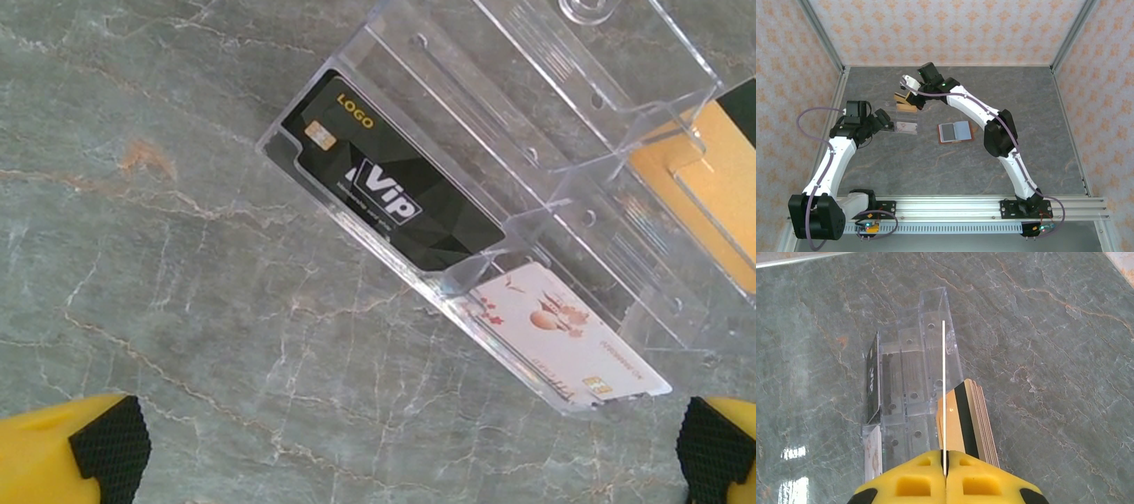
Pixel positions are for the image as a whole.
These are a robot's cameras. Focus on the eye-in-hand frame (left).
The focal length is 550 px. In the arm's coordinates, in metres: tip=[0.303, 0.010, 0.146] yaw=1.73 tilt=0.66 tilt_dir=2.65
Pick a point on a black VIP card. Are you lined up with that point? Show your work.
Black VIP card: pixel (384, 184)
Spot straight below the gripper: (272, 326)
Gap right in the image ≈ 0.037 m
Gap up in the image ≈ 0.055 m
Image right, in the arm's axes = (cos(yaw), sin(yaw)) = (cos(1.73), sin(1.73)) = (-0.159, 0.987)
Image up, in the arm's axes = (-sin(yaw), cos(yaw)) = (-0.987, -0.159)
Move = gap right × image right + gap up × image up = 0.037 × (-0.159, 0.987) + 0.055 × (-0.987, -0.159) = (-0.060, 0.028) m
Goal = tip + move = (0.303, 0.010) + (-0.060, 0.028) = (0.243, 0.038) m
Distance to move = √((-0.060)² + 0.028²) = 0.066 m
Lined up (within 0.02 m)? 0.066 ≥ 0.02, so no
